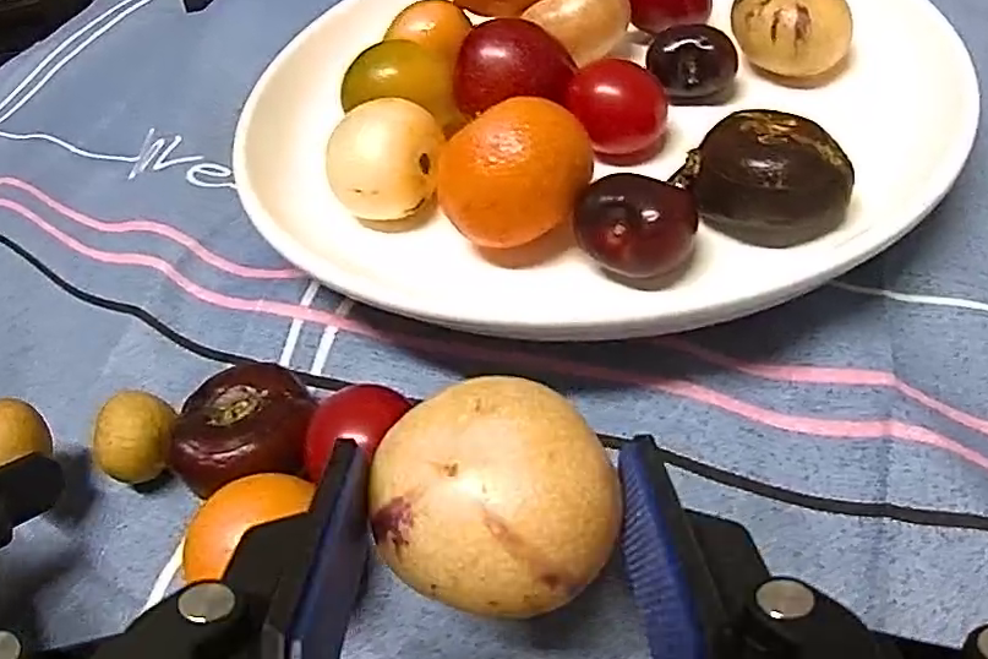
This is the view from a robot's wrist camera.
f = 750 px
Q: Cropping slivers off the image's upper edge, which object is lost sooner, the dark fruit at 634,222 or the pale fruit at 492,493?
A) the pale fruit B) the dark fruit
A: B
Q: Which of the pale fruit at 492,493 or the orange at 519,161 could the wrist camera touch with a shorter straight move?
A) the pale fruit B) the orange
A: A
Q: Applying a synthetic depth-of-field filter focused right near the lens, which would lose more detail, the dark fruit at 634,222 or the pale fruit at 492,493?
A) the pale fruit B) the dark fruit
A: B
